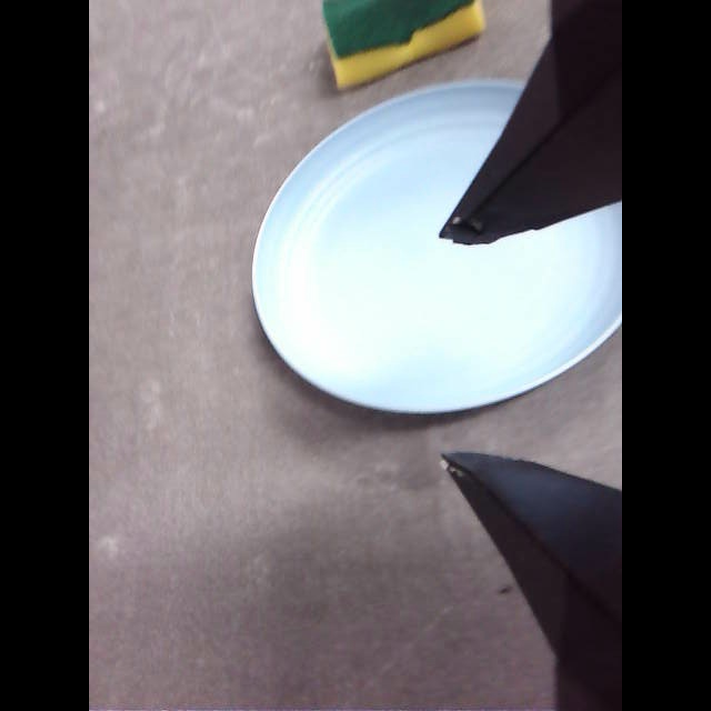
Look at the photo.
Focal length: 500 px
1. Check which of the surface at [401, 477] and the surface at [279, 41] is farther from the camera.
The surface at [279, 41].
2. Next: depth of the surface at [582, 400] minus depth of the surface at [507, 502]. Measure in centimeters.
13.0 cm.
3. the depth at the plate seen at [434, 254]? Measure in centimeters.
28.2 cm.
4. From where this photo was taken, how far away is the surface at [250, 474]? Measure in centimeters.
26.5 cm.
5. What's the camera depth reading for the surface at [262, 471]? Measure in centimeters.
26.4 cm.
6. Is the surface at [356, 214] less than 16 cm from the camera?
No.
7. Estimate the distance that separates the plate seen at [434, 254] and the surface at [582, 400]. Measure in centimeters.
10.9 cm.
